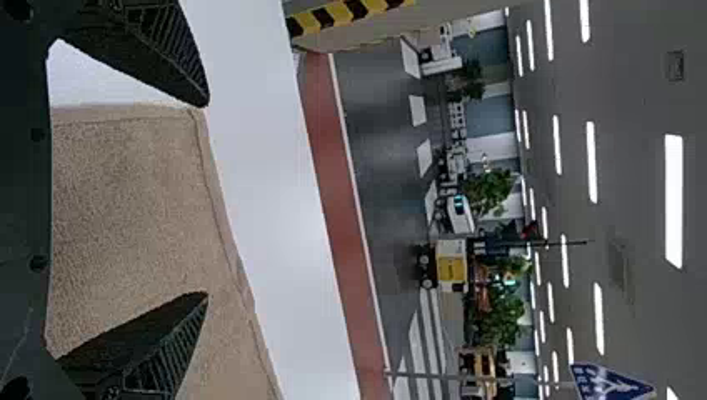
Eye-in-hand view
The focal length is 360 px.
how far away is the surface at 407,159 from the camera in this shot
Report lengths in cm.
About 559.6 centimetres.

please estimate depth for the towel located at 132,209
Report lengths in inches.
About 8.5 inches.

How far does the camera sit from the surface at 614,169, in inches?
About 184.2 inches.

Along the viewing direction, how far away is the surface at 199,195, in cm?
About 26.7 centimetres.

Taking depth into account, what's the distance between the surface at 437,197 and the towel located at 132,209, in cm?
About 841.1 centimetres.

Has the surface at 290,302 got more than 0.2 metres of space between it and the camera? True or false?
True.

